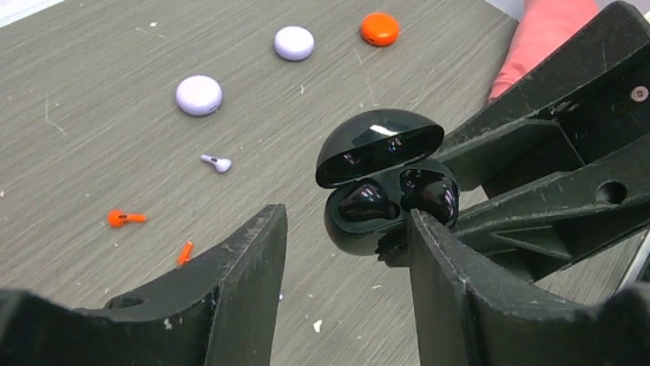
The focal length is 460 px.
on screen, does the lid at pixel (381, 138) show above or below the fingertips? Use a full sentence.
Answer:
In the photo, the lid at pixel (381, 138) is above the fingertips.
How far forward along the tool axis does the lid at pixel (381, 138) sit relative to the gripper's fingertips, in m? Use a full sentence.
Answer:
In the gripper's forward direction, the gap from the tips to the lid at pixel (381, 138) measures 0.021 m.
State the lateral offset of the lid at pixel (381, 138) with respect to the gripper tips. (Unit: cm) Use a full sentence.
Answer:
The TCP must translate sideways to align with the lid at pixel (381, 138), by 1.2 cm right.
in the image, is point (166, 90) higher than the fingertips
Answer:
Yes.
